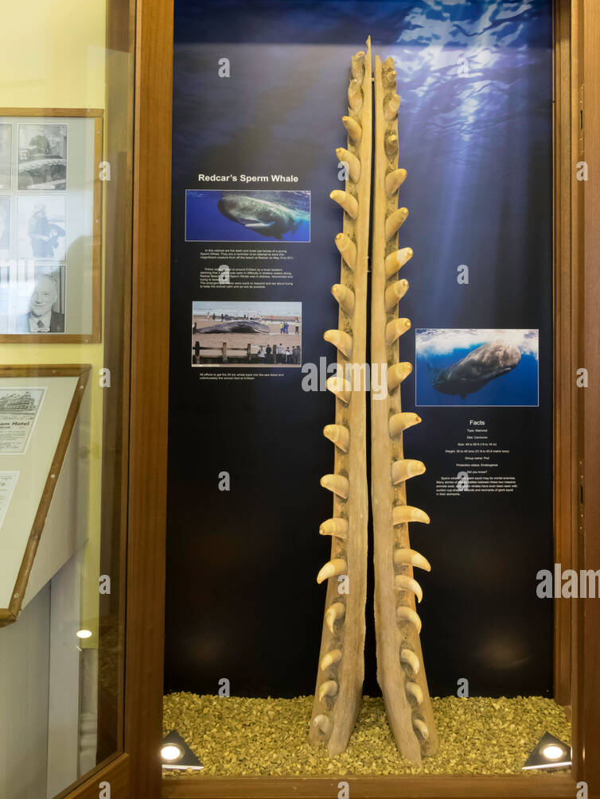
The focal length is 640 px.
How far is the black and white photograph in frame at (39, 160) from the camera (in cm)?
146.9
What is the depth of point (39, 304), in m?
1.485
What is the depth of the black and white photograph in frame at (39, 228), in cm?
148.8
